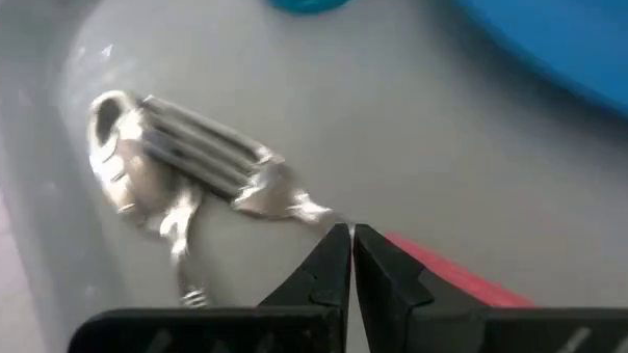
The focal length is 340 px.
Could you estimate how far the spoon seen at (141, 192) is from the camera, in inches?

5.4 inches

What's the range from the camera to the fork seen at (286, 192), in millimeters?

132 millimeters

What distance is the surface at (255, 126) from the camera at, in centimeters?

14.3 centimeters

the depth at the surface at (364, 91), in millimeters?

135 millimeters

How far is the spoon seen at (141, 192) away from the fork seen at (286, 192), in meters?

0.059 meters

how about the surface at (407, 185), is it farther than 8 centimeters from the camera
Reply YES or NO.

YES

